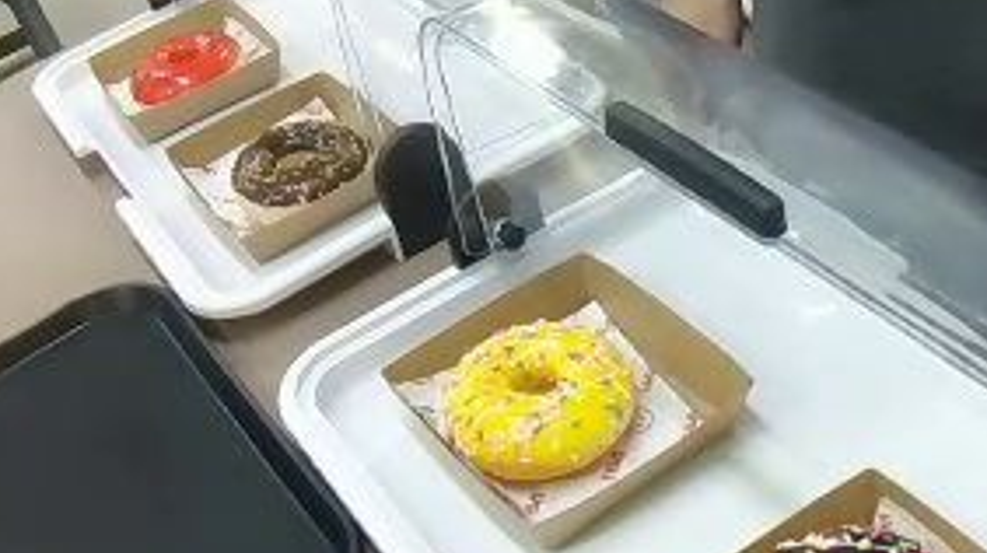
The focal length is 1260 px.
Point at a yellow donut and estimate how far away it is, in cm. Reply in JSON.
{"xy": [547, 390], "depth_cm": 60.2}
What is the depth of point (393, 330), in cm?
66.1
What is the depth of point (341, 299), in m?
0.72
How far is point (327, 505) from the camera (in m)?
0.59
